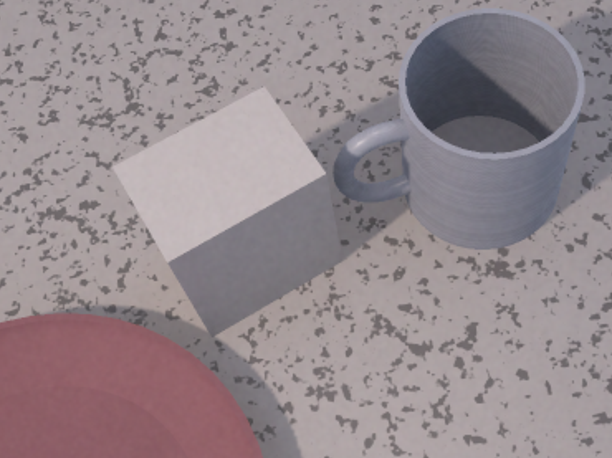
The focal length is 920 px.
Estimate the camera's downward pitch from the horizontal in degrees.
62
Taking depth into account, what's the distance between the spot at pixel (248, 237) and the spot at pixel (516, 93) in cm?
17
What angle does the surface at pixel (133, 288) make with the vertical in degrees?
90
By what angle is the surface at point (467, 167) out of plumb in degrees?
0
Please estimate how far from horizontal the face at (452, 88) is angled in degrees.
90
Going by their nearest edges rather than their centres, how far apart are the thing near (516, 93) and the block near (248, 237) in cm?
1
